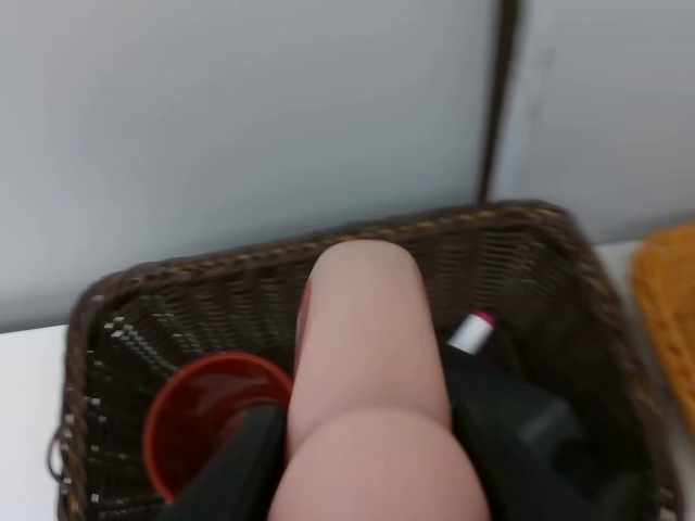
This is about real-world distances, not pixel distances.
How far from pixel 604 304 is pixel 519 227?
6.5 centimetres

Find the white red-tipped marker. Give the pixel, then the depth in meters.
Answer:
(472,331), 0.445 meters

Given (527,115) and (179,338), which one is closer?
(527,115)

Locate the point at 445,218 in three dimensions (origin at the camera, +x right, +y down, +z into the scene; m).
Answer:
(0.059, -0.023, 0.387)

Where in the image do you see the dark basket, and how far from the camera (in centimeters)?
(99, 327), 39.6 centimeters

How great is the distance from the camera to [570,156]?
0.417 meters

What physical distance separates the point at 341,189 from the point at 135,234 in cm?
14.6

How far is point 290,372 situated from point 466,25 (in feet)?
0.810

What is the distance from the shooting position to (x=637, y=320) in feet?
1.457

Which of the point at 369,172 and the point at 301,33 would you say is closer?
the point at 301,33

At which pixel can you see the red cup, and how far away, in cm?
(212, 417), 40.7 cm

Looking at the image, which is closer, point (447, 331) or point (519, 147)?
point (519, 147)

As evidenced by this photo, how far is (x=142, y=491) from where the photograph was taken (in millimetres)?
391

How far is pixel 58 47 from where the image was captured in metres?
0.300

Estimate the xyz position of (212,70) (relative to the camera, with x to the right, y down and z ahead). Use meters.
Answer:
(-0.065, -0.092, 0.326)

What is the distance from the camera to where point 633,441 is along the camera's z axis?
32.7cm

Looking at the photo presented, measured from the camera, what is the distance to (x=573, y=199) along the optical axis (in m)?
0.464

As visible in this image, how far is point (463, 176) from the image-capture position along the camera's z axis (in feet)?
1.440

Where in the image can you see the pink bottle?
(364,370)

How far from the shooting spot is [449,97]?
0.367m

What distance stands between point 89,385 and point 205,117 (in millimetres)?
165
